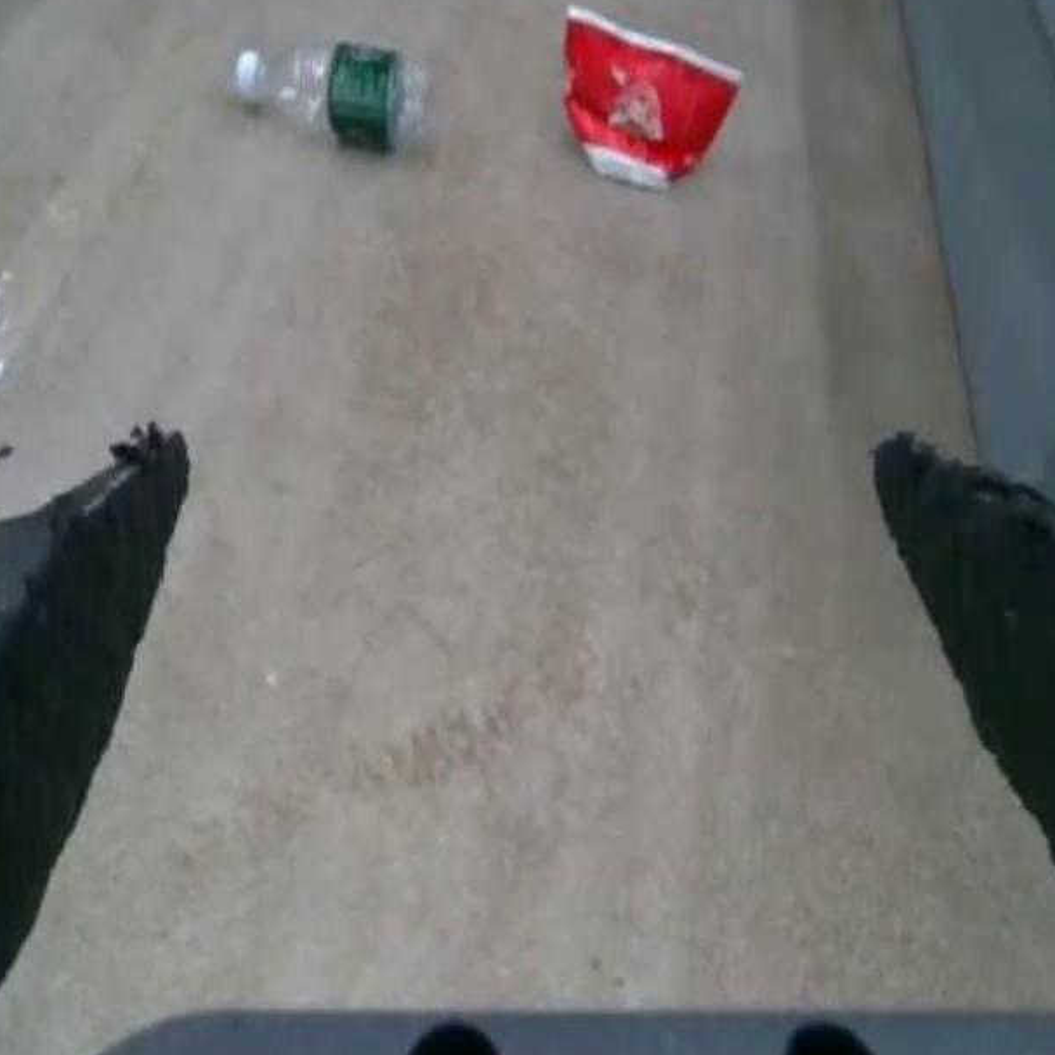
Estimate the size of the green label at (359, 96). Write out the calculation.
Physical size ≈ 5.8 cm
Opposite edges: (328, 94), (395, 100)
Size in pixels = √((395 − 328)² + (100 − 94)²) = 67 px
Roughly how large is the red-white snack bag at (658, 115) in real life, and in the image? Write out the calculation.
Physical size ≈ 13.7 cm
Opposite edges: (567, 82), (714, 136)
Size in pixels = √((714 − 567)² + (136 − 82)²) = 157 px
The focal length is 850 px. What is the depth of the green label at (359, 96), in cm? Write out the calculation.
Depth = focal length × physical size ÷ size in pixels = 850 × 5.8 ÷ 67 = 73.6 cm
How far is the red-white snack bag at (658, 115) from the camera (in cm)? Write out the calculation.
Depth = focal length × physical size ÷ size in pixels = 850 × 13.7 ÷ 157 = 74.2 cm
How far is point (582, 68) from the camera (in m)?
0.750
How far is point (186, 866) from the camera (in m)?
0.426
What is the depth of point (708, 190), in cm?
79.3
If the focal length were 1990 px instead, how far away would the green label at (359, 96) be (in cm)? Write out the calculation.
Depth = focal length × physical size ÷ size in pixels = 1990 × 5.8 ÷ 67 = 172.3 cm
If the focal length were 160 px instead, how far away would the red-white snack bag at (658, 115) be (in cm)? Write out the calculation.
Depth = focal length × physical size ÷ size in pixels = 160 × 13.7 ÷ 157 = 14.0 cm
